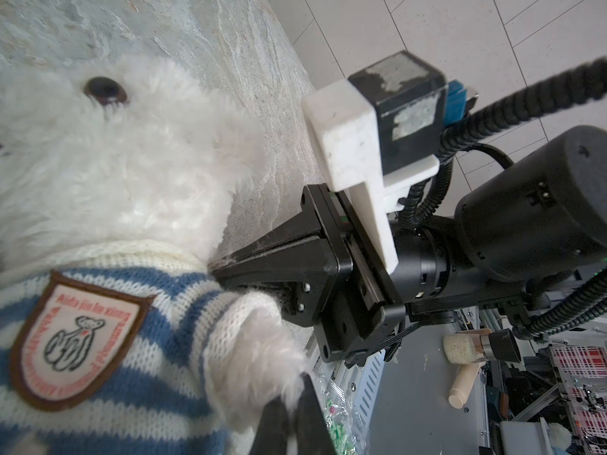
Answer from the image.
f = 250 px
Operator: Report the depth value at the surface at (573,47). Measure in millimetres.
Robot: The camera is 450 millimetres from the surface at (573,47).
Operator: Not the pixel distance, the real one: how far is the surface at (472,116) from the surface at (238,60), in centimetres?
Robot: Straight line: 39.3 centimetres.
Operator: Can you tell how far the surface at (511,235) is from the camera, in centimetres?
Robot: 13.1 centimetres.
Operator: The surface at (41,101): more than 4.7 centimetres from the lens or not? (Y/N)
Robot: Y.
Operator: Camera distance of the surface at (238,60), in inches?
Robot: It's 15.5 inches away.
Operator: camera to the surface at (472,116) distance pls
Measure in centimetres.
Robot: The camera is 9.5 centimetres from the surface at (472,116).
